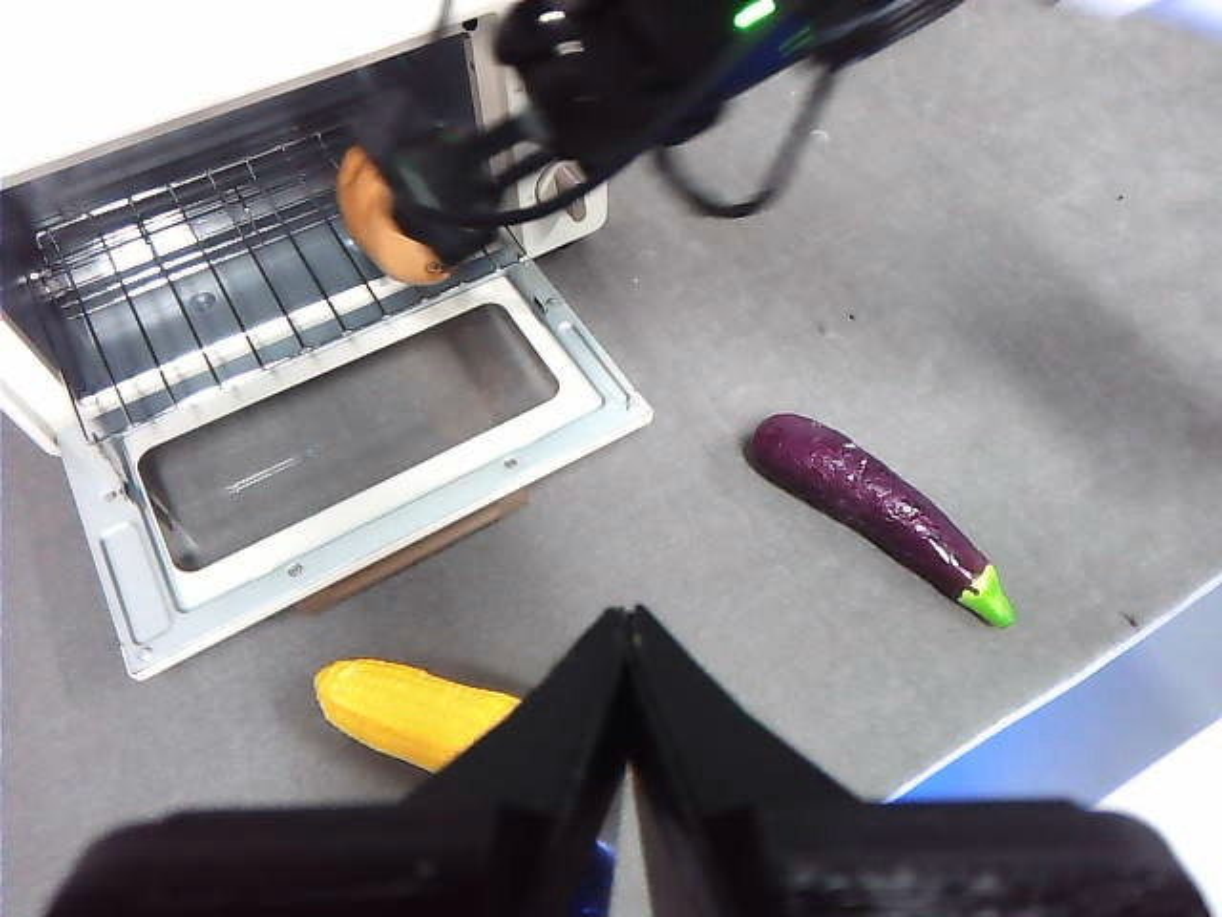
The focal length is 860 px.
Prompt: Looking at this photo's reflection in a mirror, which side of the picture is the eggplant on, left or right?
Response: left

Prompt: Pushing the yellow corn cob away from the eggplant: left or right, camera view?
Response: left

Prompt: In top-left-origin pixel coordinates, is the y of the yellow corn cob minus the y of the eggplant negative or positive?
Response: positive

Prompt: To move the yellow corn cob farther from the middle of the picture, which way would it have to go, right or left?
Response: left

